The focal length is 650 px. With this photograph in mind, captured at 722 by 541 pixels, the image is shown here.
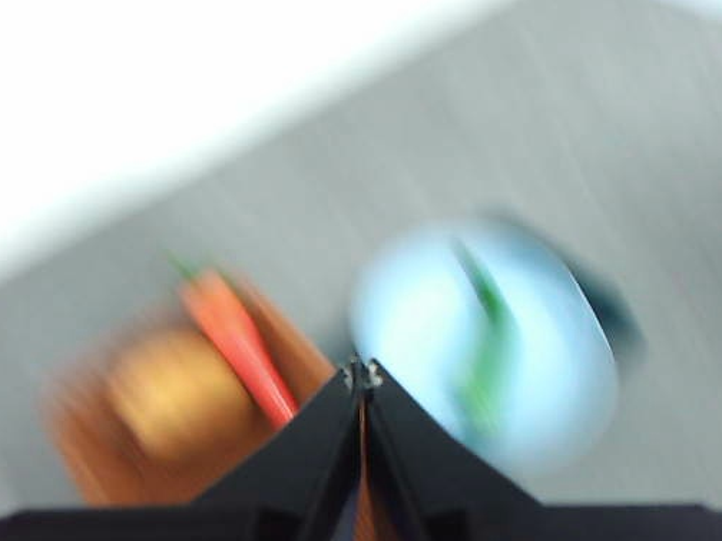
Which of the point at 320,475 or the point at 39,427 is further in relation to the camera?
the point at 39,427

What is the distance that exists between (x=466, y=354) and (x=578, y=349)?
9.5cm

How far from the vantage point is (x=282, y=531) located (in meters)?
0.065

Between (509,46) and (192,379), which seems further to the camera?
(509,46)

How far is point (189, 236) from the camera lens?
2.316 ft

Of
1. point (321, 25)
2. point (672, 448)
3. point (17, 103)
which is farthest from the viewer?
point (321, 25)

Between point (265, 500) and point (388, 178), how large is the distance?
26.33 inches

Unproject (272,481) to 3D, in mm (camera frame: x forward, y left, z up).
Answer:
(85, 11, -27)

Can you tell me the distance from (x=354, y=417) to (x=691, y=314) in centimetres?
55.0

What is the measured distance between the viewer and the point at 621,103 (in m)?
0.767

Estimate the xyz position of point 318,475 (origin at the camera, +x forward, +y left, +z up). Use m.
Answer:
(0.086, 0.006, -0.027)

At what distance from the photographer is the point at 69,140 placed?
714mm

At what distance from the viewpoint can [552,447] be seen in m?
0.512

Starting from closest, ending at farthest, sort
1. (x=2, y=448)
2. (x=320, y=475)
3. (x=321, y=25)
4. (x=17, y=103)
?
(x=320, y=475) < (x=2, y=448) < (x=17, y=103) < (x=321, y=25)

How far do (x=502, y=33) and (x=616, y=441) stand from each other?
581mm

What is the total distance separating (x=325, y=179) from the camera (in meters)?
0.743

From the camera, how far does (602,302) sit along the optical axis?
23.33 inches

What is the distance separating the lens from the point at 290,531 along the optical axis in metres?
0.069

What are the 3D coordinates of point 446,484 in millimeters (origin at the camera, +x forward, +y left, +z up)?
(83, -11, -27)

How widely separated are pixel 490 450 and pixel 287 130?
469 mm

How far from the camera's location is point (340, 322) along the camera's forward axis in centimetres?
61.3

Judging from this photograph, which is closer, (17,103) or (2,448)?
(2,448)
